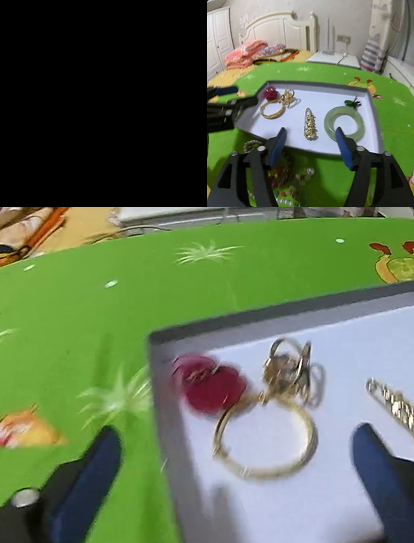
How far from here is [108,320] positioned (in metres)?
0.292

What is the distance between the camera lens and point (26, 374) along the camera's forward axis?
257 mm

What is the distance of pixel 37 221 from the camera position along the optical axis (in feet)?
2.721

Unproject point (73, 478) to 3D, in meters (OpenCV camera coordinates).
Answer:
(-0.038, 0.030, 0.086)

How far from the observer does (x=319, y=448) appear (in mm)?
195

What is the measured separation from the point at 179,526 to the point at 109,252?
339 millimetres

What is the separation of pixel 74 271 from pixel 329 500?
349 millimetres

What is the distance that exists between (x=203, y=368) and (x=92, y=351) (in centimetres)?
10.9

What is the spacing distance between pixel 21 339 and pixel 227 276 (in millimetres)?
216

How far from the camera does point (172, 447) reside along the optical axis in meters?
0.192

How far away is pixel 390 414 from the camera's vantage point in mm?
202

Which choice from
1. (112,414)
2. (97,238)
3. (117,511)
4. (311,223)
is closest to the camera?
(117,511)

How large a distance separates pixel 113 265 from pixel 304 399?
265 millimetres

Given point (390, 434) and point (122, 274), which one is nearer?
point (390, 434)

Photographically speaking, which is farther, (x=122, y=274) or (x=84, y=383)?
(x=122, y=274)

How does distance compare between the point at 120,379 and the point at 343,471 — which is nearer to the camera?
the point at 343,471

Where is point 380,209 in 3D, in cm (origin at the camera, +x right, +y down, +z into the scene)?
(47.4, -45.2, 74.0)

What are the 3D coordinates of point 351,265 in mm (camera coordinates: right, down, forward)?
(157, -119, 325)

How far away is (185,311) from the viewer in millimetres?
293

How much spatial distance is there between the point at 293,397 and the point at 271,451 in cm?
4.2

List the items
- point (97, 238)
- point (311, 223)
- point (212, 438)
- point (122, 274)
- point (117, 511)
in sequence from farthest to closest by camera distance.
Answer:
point (97, 238), point (311, 223), point (122, 274), point (212, 438), point (117, 511)

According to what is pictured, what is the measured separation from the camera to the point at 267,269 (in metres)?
0.328

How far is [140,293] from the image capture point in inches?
12.44
